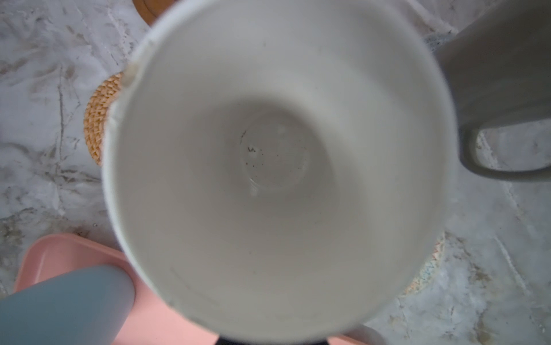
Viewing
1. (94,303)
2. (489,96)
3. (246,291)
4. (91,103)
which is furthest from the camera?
(91,103)

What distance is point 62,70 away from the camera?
19.8cm

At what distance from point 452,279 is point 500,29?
0.689ft

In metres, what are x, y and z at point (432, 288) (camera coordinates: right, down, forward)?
(0.169, 0.114, 0.202)

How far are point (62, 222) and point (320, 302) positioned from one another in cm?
27.4

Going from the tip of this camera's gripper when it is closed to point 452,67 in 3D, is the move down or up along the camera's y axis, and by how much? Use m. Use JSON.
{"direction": "up", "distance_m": 0.124}

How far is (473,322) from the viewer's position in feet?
0.67

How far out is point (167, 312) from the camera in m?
0.20

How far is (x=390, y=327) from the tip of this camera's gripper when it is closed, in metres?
0.19

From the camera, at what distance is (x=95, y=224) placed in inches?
7.89

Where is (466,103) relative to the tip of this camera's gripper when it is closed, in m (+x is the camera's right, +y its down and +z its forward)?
(0.146, -0.098, 0.050)

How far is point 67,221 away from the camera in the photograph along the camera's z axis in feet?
0.66

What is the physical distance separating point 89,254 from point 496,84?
360 millimetres

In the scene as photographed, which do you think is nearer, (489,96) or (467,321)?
(489,96)

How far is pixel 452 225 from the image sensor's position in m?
0.20

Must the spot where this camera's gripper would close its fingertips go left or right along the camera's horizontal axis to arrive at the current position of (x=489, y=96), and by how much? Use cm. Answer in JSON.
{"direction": "right", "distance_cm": 14.5}

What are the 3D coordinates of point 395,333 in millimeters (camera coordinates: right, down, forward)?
(130, 159, 203)

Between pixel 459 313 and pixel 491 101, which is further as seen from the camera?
pixel 459 313

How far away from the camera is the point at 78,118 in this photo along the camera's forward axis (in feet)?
0.65

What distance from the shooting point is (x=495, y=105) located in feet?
0.43

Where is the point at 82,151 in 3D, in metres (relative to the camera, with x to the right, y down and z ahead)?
(-0.195, -0.018, 0.199)

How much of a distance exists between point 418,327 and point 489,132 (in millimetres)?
202

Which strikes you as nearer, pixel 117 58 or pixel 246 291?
pixel 246 291

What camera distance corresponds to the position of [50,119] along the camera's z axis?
199 millimetres

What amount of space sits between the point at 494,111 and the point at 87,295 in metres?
0.32

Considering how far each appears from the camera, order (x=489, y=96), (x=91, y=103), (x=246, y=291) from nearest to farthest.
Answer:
(x=246, y=291) < (x=489, y=96) < (x=91, y=103)

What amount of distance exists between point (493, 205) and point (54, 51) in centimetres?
47.7
